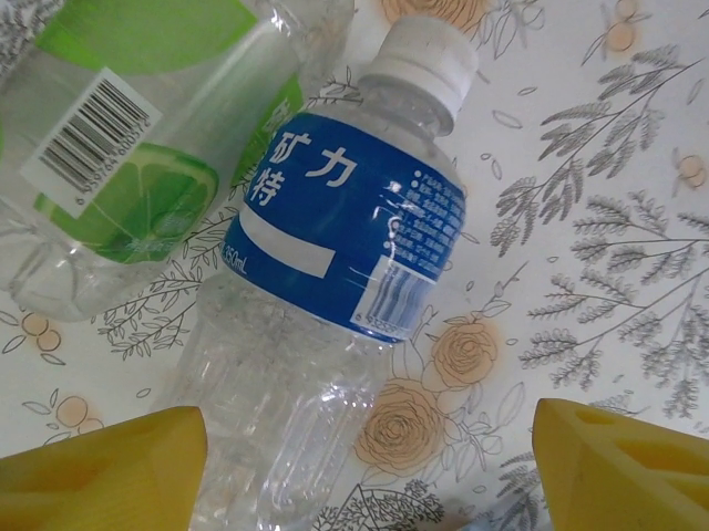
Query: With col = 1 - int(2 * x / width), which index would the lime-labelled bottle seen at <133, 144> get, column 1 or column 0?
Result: column 1
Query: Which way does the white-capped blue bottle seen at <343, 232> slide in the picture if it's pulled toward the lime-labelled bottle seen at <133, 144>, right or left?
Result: left
